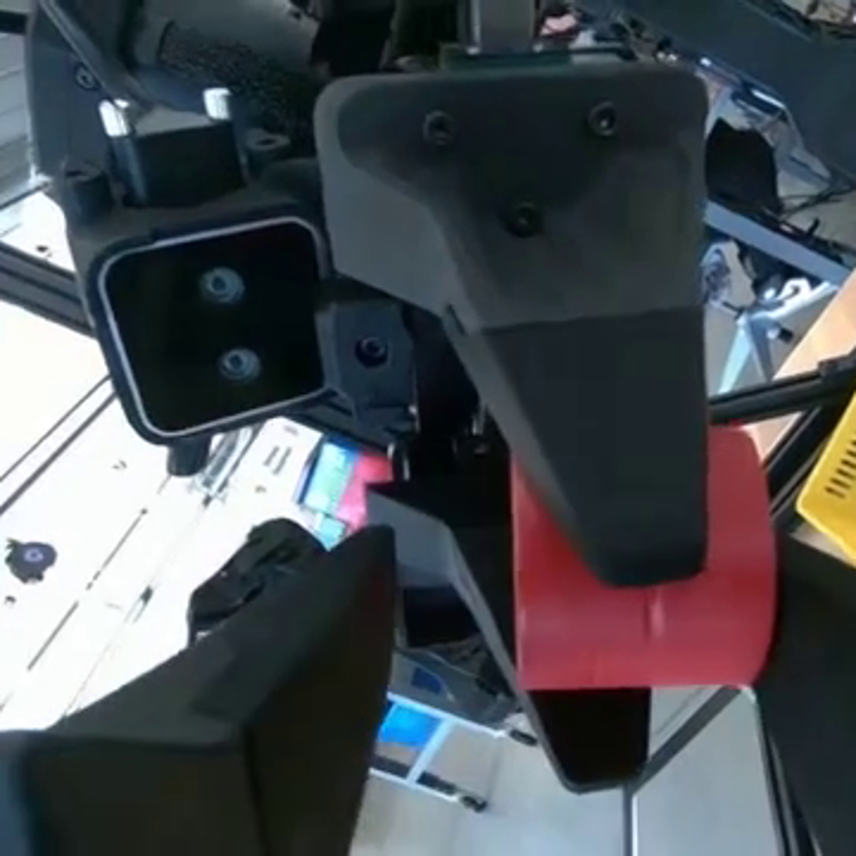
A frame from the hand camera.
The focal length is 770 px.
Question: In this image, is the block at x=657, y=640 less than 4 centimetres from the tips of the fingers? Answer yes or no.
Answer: Yes

